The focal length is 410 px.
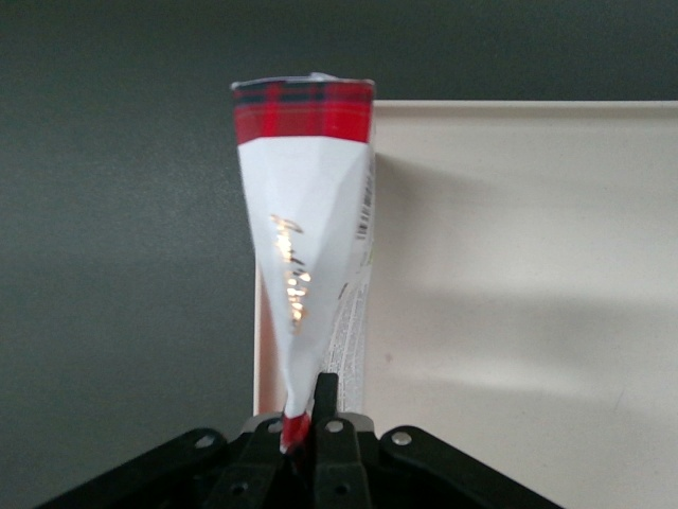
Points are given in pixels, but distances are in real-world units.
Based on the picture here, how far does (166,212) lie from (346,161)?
154 millimetres

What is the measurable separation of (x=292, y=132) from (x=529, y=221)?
15.0 centimetres

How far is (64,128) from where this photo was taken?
230mm

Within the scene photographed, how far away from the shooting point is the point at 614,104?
20.1 centimetres

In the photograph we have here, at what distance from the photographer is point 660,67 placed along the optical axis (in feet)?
0.660

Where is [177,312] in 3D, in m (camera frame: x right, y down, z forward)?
(-0.092, 0.029, 0.228)

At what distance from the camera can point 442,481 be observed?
0.301 feet

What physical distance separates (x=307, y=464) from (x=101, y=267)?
18.1 centimetres

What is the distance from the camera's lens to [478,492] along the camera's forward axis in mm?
88

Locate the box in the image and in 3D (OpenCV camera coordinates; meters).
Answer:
(304,212), at (-0.010, -0.012, 0.106)

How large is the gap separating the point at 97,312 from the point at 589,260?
0.877ft

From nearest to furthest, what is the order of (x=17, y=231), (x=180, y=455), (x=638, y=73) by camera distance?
1. (x=180, y=455)
2. (x=638, y=73)
3. (x=17, y=231)

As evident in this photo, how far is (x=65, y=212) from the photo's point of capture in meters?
0.232

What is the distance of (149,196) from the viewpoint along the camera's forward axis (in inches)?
8.93

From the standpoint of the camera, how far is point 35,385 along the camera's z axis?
0.779 feet

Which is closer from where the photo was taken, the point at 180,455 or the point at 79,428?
the point at 180,455

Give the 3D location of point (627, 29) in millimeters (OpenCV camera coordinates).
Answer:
(141, -114, 202)

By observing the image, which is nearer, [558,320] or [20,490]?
[558,320]
